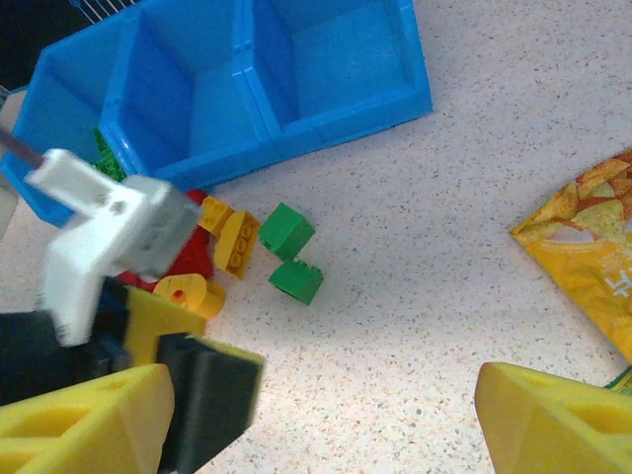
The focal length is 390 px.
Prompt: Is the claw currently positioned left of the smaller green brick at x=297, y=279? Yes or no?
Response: No.

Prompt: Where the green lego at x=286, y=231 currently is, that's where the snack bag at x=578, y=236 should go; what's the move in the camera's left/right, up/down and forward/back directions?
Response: Left: 21.3 centimeters, up: 0.5 centimeters, forward: 8.1 centimeters.

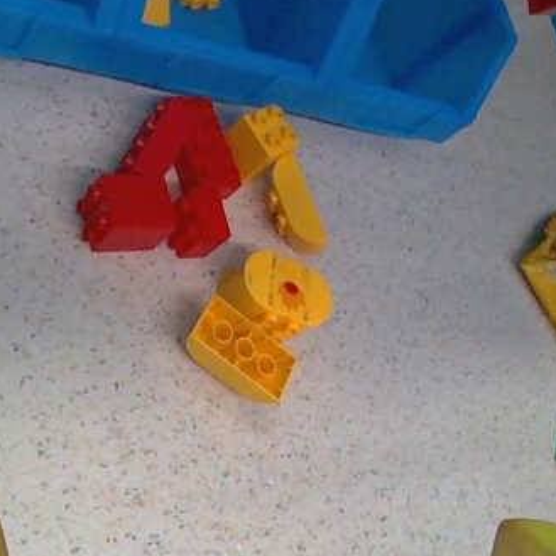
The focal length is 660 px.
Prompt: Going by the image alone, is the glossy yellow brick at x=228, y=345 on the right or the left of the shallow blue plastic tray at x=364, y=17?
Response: Left.

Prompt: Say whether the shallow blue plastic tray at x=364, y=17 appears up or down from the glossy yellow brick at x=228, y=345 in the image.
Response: Up.

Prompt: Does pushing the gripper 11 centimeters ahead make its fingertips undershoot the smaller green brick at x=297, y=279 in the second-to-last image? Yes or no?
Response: Yes.

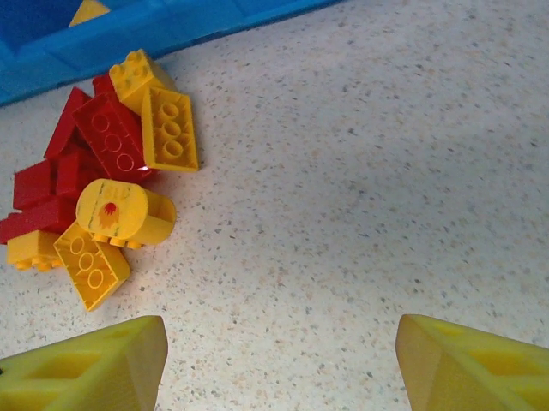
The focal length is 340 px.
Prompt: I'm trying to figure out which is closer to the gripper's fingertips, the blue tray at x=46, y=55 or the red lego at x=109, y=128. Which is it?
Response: The red lego.

